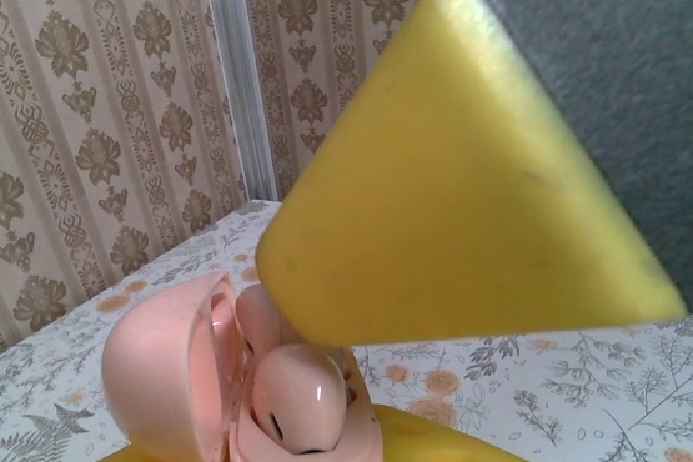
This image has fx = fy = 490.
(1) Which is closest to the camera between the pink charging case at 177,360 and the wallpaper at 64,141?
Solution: the pink charging case
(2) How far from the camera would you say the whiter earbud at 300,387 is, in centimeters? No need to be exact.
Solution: 6 cm
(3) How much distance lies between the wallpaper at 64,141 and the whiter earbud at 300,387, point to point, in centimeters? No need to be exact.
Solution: 61 cm
